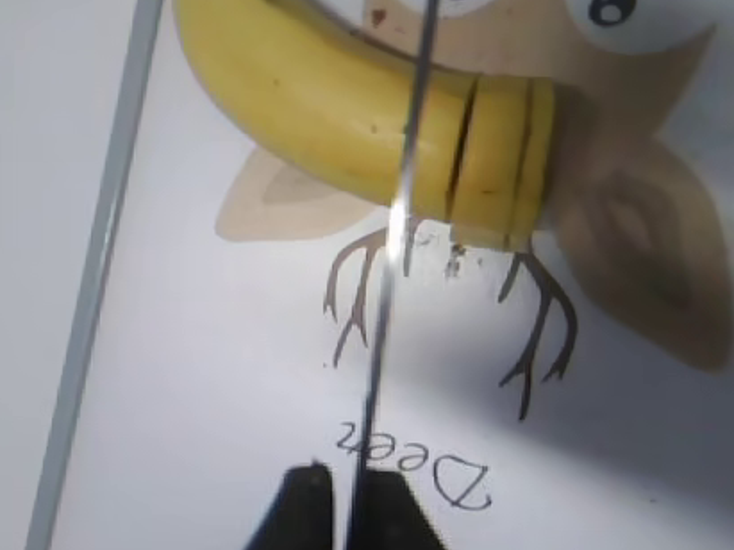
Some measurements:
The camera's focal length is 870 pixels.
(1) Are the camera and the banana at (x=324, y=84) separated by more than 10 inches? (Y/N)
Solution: N
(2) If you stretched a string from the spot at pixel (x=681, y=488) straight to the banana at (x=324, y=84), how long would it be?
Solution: 5.2 inches
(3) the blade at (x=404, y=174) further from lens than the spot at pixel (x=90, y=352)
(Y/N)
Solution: N
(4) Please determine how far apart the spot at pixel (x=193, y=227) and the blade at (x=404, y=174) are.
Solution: 2.8 inches
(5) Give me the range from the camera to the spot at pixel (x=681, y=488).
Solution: 8.7 inches
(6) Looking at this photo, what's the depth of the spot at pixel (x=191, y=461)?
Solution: 9.8 inches
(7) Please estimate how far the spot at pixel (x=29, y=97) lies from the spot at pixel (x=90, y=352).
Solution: 3.0 inches
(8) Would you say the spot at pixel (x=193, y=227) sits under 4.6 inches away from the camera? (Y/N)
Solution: N
